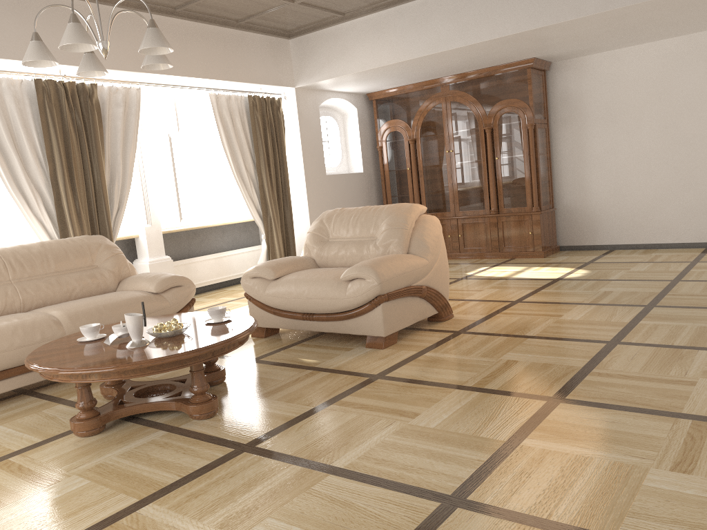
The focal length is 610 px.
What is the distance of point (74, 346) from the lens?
3.17 metres

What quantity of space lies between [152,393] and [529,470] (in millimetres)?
2105

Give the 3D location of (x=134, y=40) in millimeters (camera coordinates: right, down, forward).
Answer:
(-1995, -2052, 5591)

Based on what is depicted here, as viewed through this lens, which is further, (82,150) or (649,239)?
(649,239)

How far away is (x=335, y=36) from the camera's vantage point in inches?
269

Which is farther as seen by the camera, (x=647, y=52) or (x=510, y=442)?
(x=647, y=52)

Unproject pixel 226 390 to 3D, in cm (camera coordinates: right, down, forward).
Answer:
(-71, 71, 344)

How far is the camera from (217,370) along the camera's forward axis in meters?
3.57

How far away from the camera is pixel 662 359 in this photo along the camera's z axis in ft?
10.5

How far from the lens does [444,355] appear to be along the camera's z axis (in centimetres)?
369

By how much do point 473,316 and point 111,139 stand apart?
3.64 meters

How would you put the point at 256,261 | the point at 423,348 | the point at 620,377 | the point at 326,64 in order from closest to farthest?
the point at 620,377, the point at 423,348, the point at 326,64, the point at 256,261

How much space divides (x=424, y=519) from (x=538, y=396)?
1.15m

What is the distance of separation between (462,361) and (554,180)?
4793mm

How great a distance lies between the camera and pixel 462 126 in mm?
7647

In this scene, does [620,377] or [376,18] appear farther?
[376,18]

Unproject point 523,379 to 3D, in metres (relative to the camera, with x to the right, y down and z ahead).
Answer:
(0.86, 0.58, 3.11)

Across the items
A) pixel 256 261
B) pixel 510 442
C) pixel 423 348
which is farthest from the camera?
pixel 256 261

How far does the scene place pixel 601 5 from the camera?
5.16 meters

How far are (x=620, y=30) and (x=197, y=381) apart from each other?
5301 millimetres

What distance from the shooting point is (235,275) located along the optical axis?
7.58 metres

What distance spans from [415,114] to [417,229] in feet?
12.8

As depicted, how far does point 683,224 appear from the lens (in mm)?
6847
